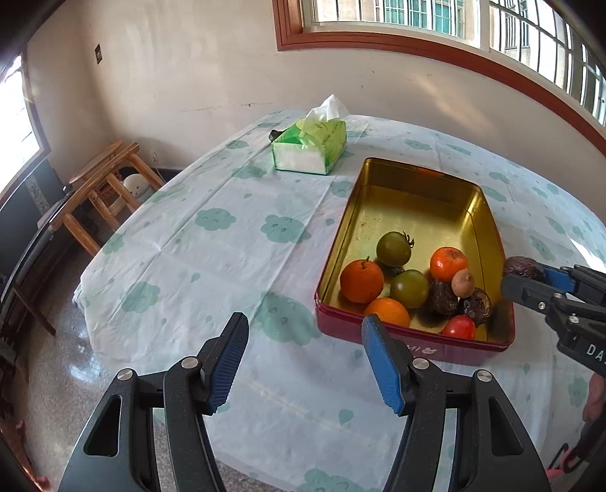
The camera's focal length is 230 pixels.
Q1. What is the depth value of the surface at <160, 225>, in inches?
A1. 12.4

Q2. Farther one, the surface at <355, 382> or the surface at <402, 83>?
A2. surface at <402, 83>

Q3. I want to know how far the surface at <218, 265> is from the camera. Give it in inches.
A3. 10.1

Q4. I wonder if the surface at <196, 424> is further away from the camera than the surface at <400, 79>.
A4. Nope

Q5. What's the z-distance of the surface at <142, 352> from the camera, in inches?
A5. 7.4

Q6. How far apart, point to point, are the surface at <218, 265> and the surface at <142, 352>, in inches?
A6. 5.3

